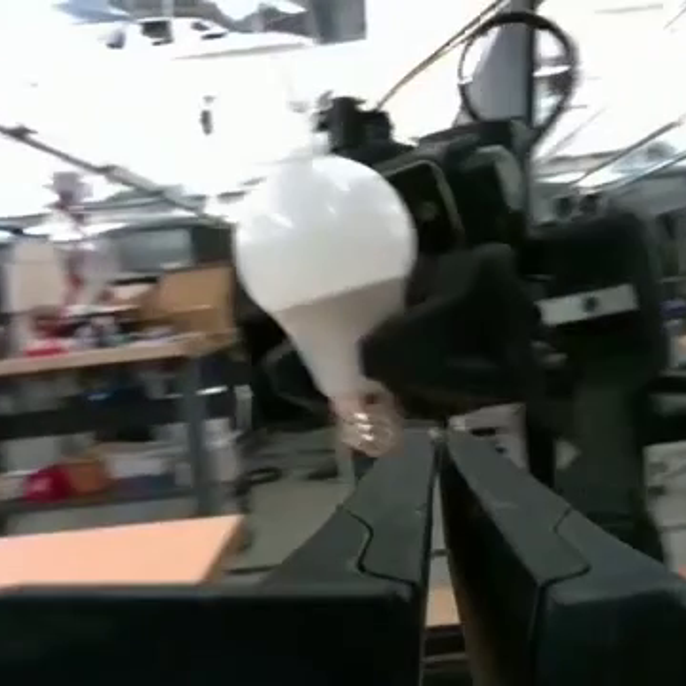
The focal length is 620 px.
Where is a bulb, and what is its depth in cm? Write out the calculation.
Location: (321, 239)
Edges: (250, 295), (396, 308)
Span in pixels = √((396 - 250)² + (308 - 295)²) = 147 px
Real span ≈ 4.5 cm
Depth = focal length × real span / span in pixels = 620 × 4.5 / 147 = 19.0 cm
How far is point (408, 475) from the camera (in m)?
0.084
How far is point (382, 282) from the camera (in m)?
0.186
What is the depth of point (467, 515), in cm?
8.2
